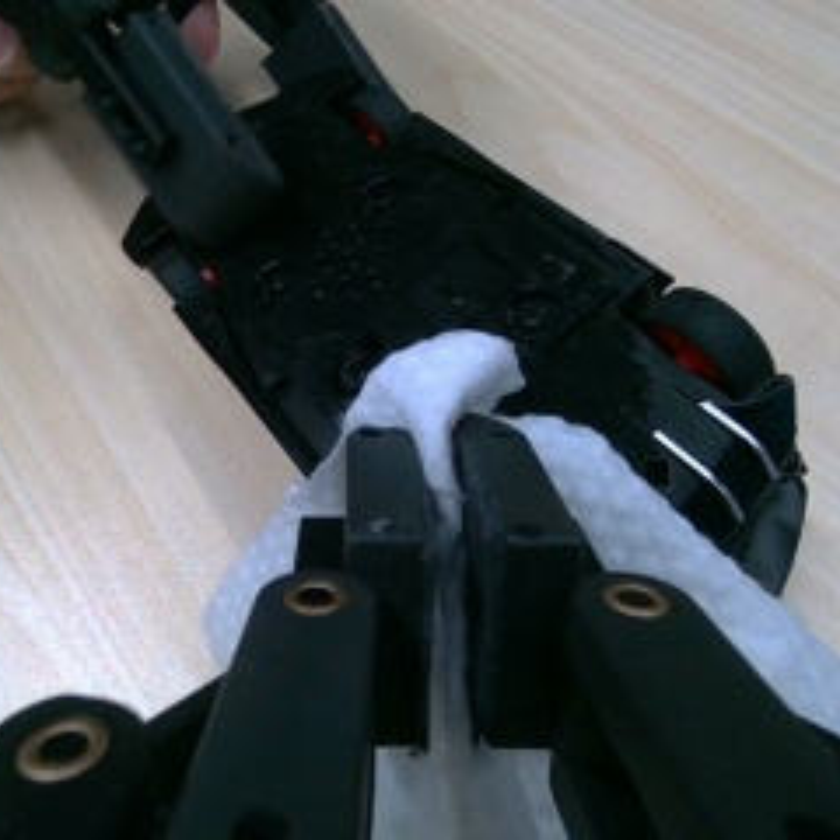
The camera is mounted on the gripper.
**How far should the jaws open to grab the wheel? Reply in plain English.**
My estimate is 10 millimetres.

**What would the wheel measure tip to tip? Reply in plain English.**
My estimate is 17 millimetres.

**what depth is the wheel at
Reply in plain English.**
That's 103 millimetres.

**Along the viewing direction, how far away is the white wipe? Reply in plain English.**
Close to 84 millimetres.

